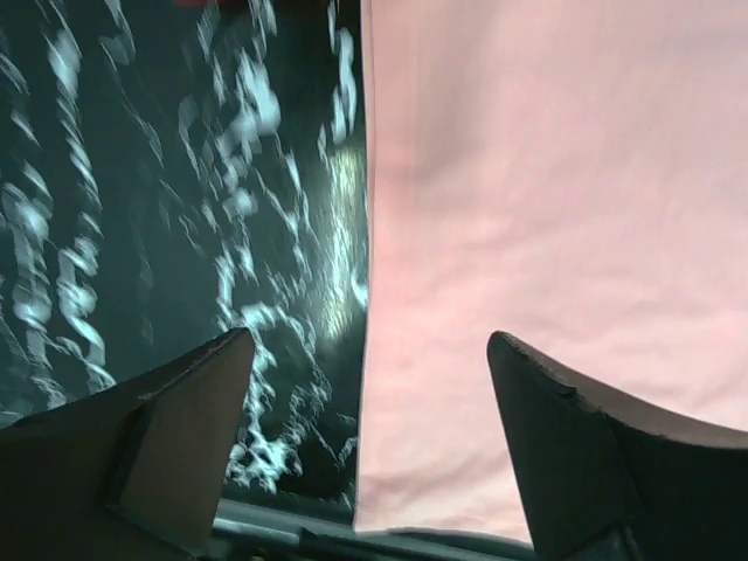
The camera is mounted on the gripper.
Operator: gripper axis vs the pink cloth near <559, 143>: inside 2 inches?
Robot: no
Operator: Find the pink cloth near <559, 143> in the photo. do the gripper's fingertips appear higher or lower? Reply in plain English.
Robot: In the photo, the gripper's fingertips appear lower than the pink cloth near <559, 143>.
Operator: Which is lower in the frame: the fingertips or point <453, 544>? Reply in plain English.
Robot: In the frame, point <453, 544> appears lower than the fingertips.
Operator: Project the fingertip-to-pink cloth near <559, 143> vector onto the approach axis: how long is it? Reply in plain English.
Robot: Approx. 5.5 inches.
